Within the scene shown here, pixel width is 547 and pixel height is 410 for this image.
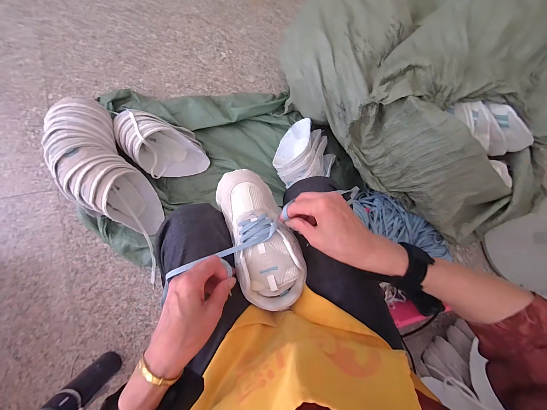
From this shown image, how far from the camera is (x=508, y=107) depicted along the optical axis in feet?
2.020

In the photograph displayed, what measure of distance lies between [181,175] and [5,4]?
0.853m

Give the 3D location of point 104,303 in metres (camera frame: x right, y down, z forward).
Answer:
(-0.505, 0.294, 0.707)

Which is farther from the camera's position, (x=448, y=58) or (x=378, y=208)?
(x=378, y=208)

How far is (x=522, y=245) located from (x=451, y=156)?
869 millimetres

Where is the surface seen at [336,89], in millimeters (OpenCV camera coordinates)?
(182, -336, 691)

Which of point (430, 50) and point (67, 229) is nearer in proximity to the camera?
point (430, 50)

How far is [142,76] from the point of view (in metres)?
0.829

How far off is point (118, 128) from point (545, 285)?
1730mm

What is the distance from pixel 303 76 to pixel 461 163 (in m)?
0.488

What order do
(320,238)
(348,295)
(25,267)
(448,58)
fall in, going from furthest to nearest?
(25,267)
(448,58)
(348,295)
(320,238)

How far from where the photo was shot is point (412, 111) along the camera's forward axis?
1.775 ft

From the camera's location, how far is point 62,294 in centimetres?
69.8

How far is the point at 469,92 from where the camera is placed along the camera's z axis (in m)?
0.571

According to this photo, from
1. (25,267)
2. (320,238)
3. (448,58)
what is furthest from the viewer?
(25,267)

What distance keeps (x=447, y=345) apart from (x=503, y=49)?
0.867 meters

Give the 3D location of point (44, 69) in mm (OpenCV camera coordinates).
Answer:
(-774, -458, 800)

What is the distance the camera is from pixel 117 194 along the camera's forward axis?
25.60 inches

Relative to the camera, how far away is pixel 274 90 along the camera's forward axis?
0.875m

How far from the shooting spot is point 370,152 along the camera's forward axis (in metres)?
0.658

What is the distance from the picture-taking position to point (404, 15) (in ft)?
2.100

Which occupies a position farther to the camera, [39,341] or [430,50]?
[39,341]

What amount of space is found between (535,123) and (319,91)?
1.979ft
